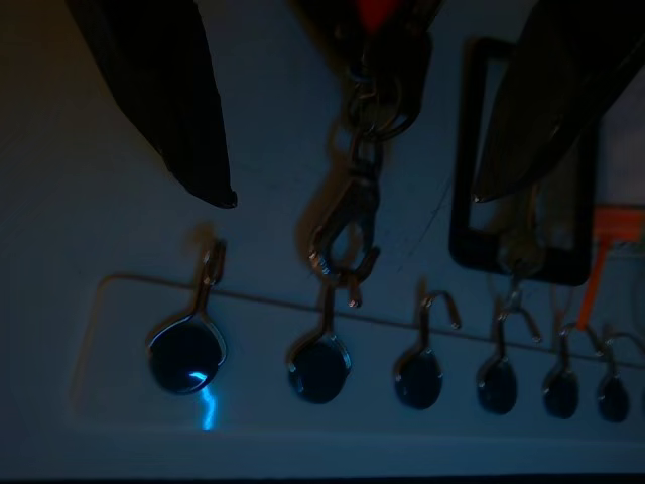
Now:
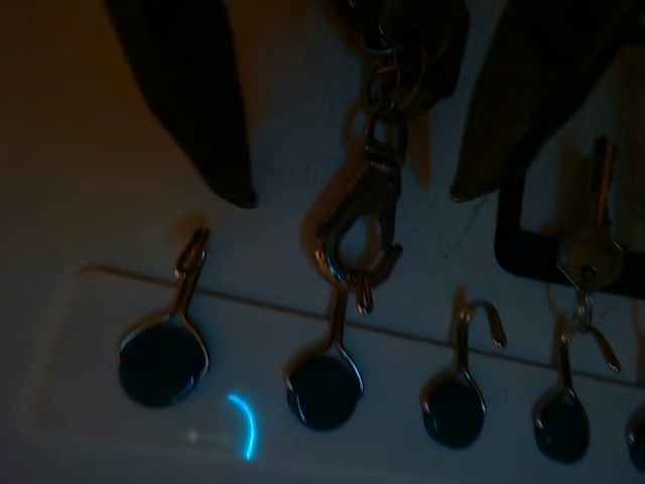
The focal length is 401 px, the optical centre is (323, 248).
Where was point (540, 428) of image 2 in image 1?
[482, 388]
